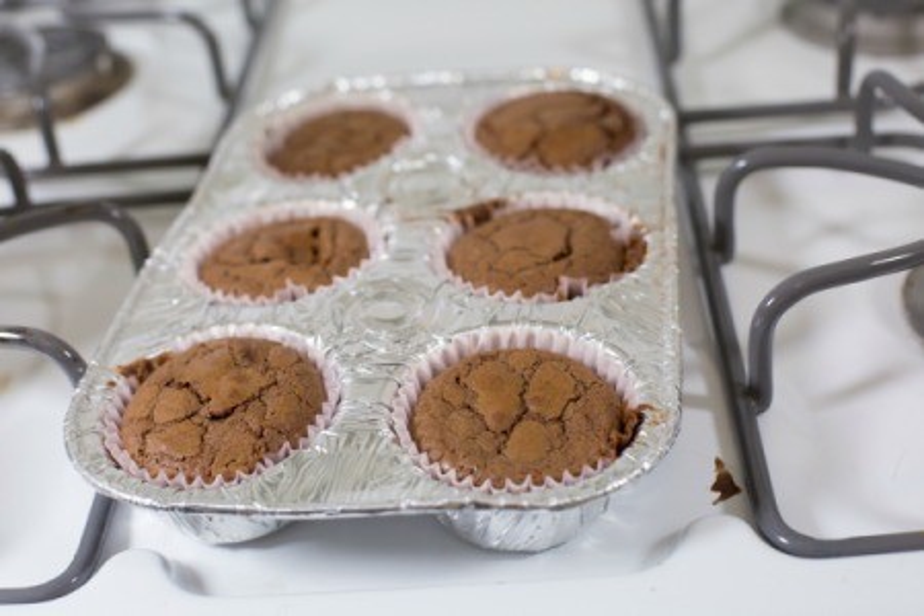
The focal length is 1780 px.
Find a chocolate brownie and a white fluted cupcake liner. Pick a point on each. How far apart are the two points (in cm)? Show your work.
Chocolate brownie: at (520, 417), depth: about 49.4 cm
White fluted cupcake liner: at (499, 343), depth: about 52.1 cm
Offset in the image plane: about 2.1 cm
Depth offset = 52.1 - 49.4 = 2.7 cm
Distance = sqrt(offset in the image plane^2 + depth offset^2) = sqrt(2.1^2 + 2.7^2) = 3.4 cm
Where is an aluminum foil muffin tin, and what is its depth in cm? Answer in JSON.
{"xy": [403, 313], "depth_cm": 52.9}
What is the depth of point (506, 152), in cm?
60.6
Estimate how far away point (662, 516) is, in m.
0.495
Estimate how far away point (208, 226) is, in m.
0.580
